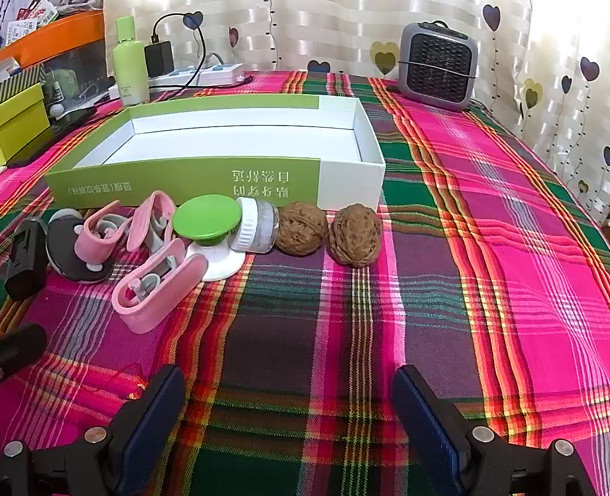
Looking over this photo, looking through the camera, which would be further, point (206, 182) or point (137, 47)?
point (137, 47)

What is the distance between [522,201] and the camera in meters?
0.23

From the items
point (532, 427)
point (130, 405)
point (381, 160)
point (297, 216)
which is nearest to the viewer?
point (130, 405)

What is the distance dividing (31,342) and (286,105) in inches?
11.04

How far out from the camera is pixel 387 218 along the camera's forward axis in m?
0.19

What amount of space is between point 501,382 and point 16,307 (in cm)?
26.4

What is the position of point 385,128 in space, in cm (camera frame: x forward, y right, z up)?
(31.6, 8.7, 12.9)

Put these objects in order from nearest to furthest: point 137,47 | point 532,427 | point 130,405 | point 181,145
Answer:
point 130,405 < point 532,427 < point 181,145 < point 137,47

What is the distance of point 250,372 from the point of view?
115mm

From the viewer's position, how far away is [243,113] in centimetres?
29.1

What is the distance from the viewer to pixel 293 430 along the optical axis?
3.87 inches

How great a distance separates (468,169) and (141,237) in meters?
0.27

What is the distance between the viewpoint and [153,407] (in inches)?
2.93

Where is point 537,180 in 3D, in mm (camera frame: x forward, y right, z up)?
(274, 255, 82)

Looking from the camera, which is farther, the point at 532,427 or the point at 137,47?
the point at 137,47

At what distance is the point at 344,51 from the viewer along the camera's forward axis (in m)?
0.55

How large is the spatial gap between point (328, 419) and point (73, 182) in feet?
0.72

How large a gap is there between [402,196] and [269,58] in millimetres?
517

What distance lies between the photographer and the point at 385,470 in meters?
0.09

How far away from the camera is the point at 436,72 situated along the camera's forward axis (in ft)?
1.28

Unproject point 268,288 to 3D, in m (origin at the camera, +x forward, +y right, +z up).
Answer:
(0.148, -0.017, -0.019)

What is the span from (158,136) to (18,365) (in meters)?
0.27

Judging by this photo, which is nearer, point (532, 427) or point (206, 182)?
point (532, 427)
